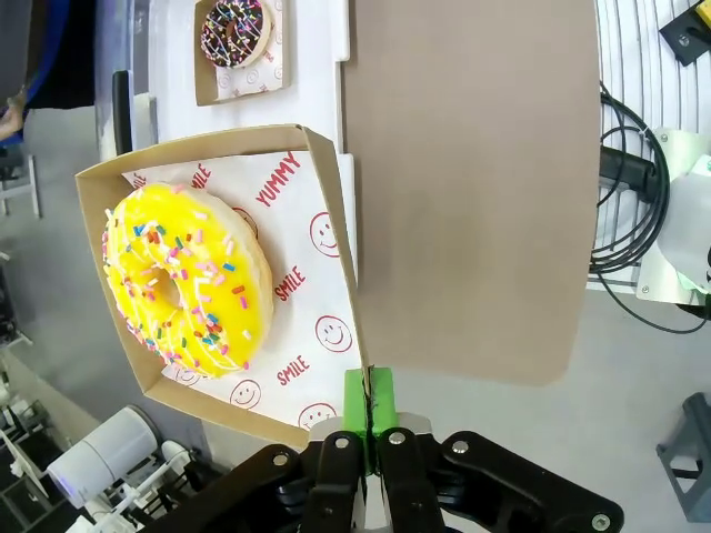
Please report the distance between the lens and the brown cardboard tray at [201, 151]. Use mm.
about 150 mm
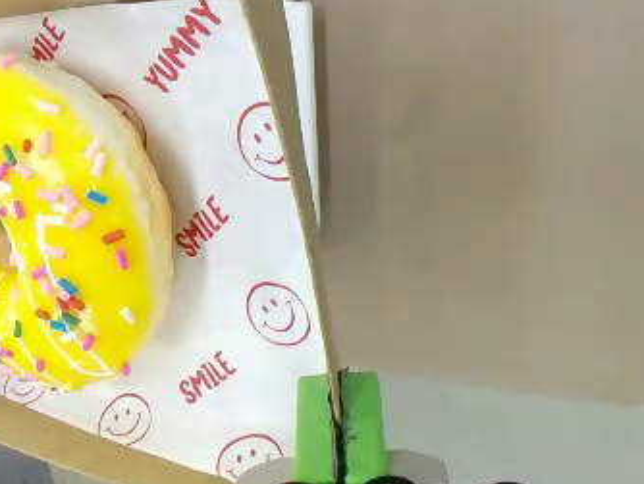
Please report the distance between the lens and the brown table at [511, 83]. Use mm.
about 396 mm
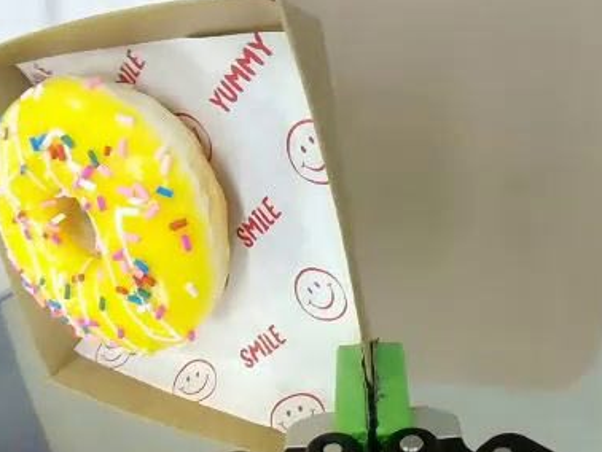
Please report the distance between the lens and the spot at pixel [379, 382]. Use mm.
about 128 mm
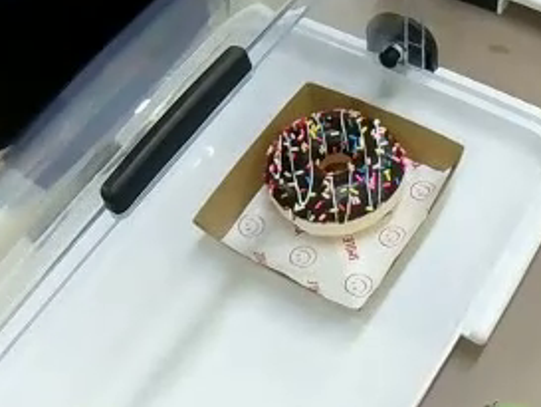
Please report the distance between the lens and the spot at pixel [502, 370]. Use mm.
about 422 mm
